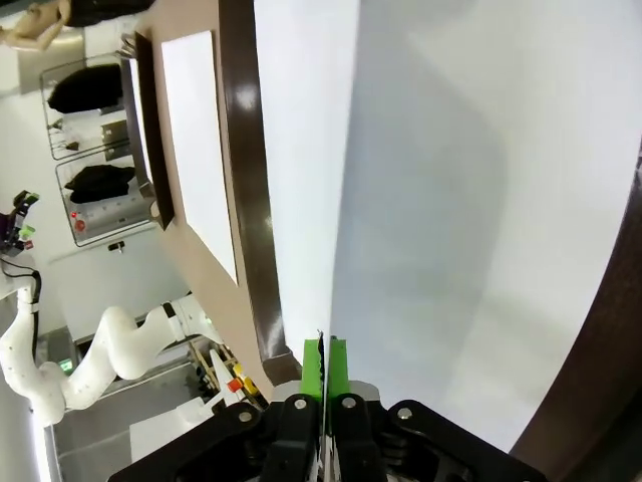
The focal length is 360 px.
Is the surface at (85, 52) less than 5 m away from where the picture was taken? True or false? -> True
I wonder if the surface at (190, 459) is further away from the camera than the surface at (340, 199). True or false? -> False
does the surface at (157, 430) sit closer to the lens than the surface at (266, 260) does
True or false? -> False
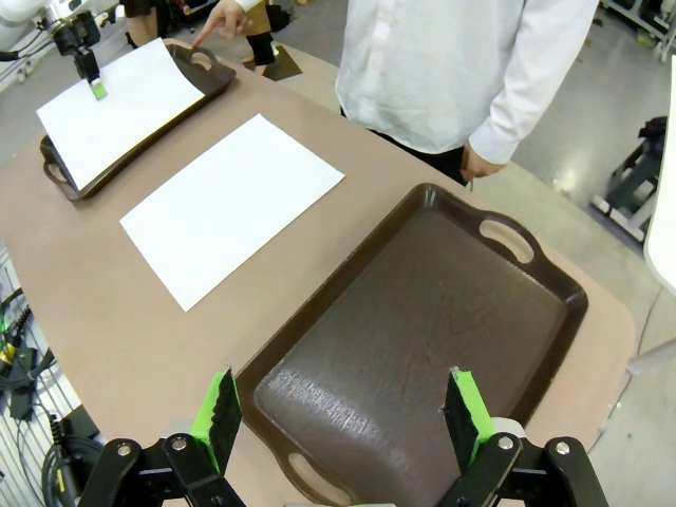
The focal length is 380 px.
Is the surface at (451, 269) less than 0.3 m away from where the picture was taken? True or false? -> False
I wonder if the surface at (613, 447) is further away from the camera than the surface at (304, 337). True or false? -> True
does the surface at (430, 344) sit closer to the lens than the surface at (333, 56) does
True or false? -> True
